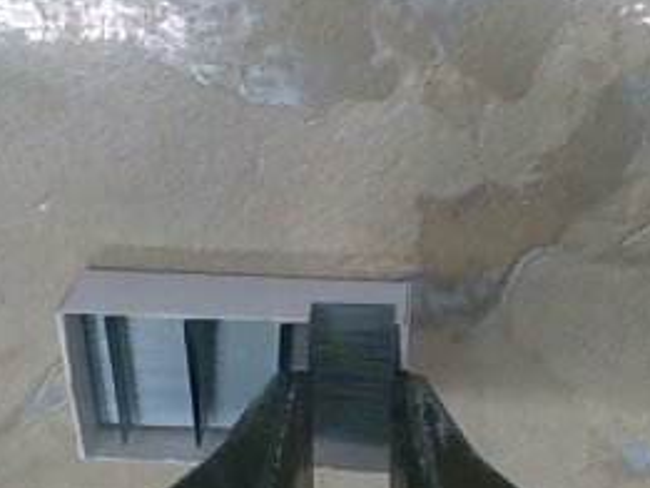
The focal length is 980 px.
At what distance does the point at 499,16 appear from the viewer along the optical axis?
0.137 metres

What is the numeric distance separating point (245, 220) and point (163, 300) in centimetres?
1.8

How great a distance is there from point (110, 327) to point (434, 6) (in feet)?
0.222

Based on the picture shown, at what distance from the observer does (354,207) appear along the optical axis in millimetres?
152

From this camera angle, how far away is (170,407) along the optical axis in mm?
156

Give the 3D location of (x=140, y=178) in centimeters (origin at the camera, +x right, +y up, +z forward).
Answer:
(-2.8, 1.0, 15.3)

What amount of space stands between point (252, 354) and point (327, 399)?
13 millimetres

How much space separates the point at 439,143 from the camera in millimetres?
146

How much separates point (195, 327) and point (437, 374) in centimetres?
4.3

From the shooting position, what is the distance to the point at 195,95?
0.146 meters

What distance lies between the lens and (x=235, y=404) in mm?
155

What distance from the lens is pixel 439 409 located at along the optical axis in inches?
4.89

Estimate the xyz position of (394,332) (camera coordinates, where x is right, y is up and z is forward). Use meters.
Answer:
(0.010, -0.013, 0.144)

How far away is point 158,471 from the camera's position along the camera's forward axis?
0.182 meters

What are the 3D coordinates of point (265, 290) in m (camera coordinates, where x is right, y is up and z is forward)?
(-0.009, -0.007, 0.156)

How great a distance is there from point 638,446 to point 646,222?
44mm

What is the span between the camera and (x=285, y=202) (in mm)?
153
